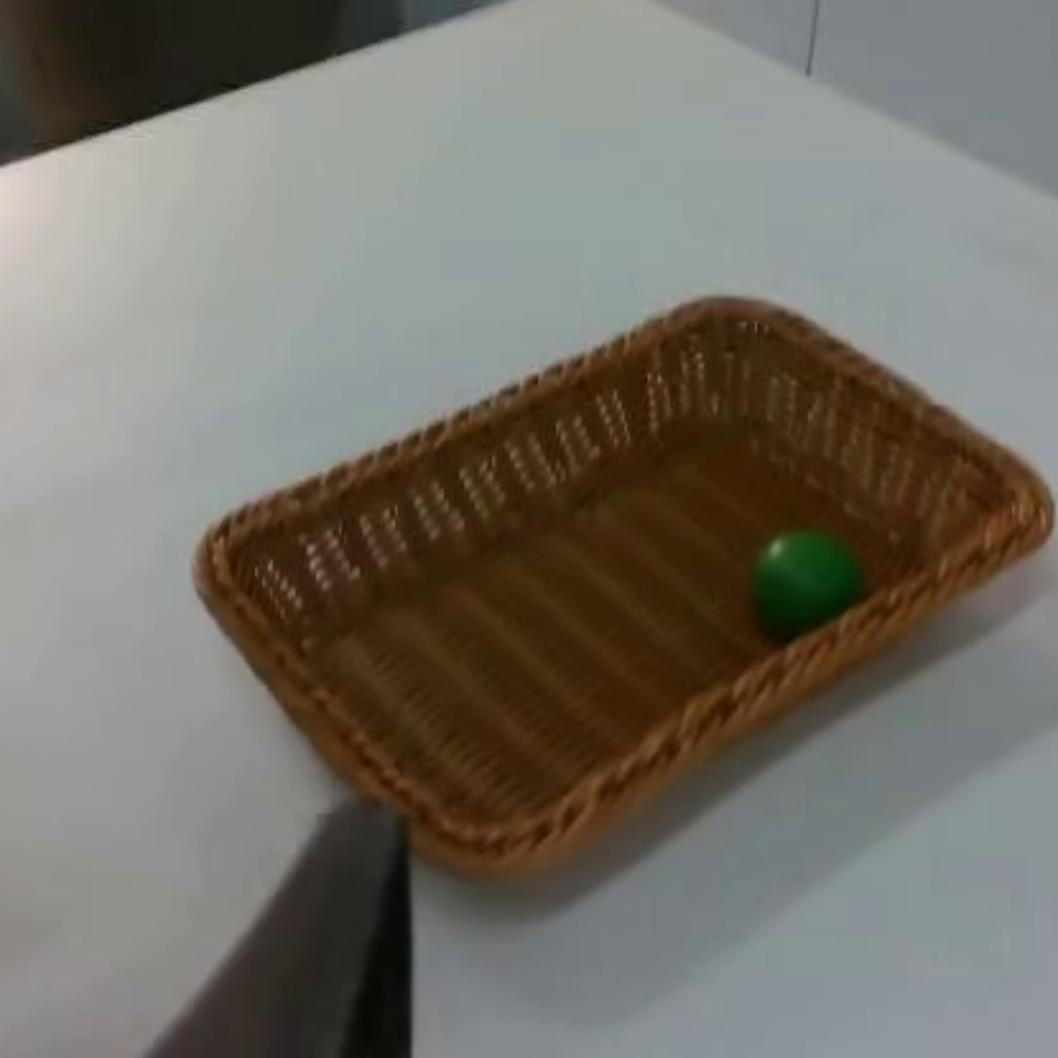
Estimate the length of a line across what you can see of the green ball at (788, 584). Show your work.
Real size ≈ 4.2 cm
Edges: (752, 603), (853, 553)
Size in the image = √((853 - 752)² + (603 - 553)²) = 113 px
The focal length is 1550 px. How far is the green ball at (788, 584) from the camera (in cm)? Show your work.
Depth = focal length × real size / size in the image = 1550 × 4.2 / 113 = 57.6 cm
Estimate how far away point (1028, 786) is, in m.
0.569
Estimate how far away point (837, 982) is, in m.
0.508
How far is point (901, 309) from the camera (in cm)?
80.9
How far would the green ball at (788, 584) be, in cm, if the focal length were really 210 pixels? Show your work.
Depth = focal length × real size / size in the image = 210 × 4.2 / 113 = 7.8 cm
